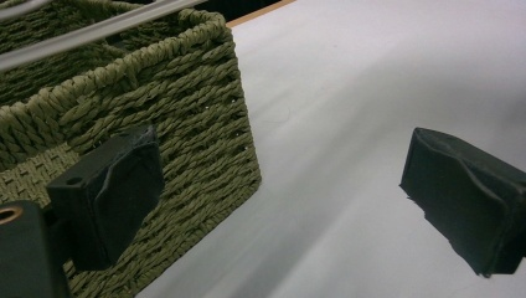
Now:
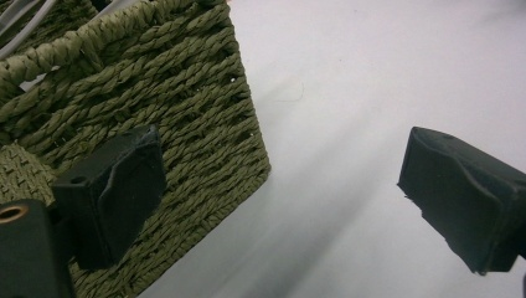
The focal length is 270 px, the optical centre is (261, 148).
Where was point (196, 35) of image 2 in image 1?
[208, 64]
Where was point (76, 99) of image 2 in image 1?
[115, 110]
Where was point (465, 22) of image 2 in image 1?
[426, 61]
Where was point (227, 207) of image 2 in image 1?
[223, 213]
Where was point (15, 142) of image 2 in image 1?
[65, 142]
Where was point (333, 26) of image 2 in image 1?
[315, 59]
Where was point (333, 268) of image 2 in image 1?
[316, 263]
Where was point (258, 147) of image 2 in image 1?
[251, 159]
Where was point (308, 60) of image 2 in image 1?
[293, 87]
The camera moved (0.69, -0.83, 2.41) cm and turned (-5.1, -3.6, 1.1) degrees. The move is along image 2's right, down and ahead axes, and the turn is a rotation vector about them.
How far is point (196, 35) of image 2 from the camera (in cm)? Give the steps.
Match in image 1: (208, 64)
Lens distortion: small
With the camera's turn undone = (208, 64) rotated by (5.1, 3.6, -1.1) degrees = (222, 39)
Shift in x = 222 - 196 = 26 px
Pixels from centre = 222 - 261 = -39 px
Depth = (focal length × move right - pixels from centre × move ahead) / shift = (270 × 0.69 - (-39) × 2.41) / 26 = (186.3 - (-93.99)) / 26 = 280.29 / 26 = 10.8 cm
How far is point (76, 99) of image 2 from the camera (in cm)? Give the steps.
Match in image 1: (115, 110)
Lens distortion: small
With the camera's turn undone = (115, 110) rotated by (5.1, 3.6, -1.1) degrees = (133, 89)
Shift in x = 133 - 76 = 57 px
Pixels from centre = 133 - 261 = -128 px
Depth = (focal length × move right - pixels from centre × move ahead) / shift = (270 × 0.69 - (-128) × 2.41) / 57 = (186.3 - (-308.48)) / 57 = 494.78 / 57 = 8.7 cm
